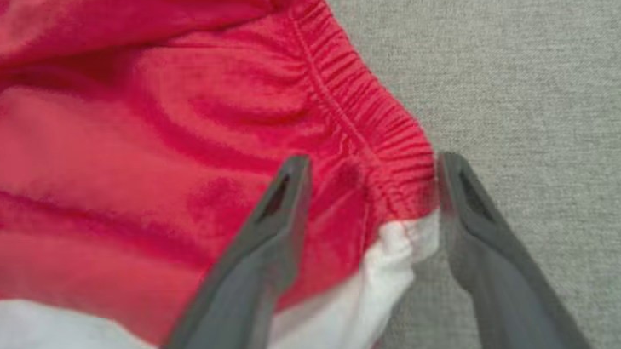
Comparing the spot at pixel (x=596, y=60) and the spot at pixel (x=253, y=328), the more distant object is the spot at pixel (x=596, y=60).
The nearer to the camera, of the spot at pixel (x=337, y=34) and the spot at pixel (x=576, y=231), is the spot at pixel (x=576, y=231).
Along the camera's viewing axis, the spot at pixel (x=372, y=28) is 168 mm out.
Measured from the camera, the spot at pixel (x=42, y=100) is 161 mm away.
Between the spot at pixel (x=372, y=28) and the spot at pixel (x=596, y=60), the distance is 85 mm.
The camera is separated from the spot at pixel (x=410, y=76) by 152 mm.
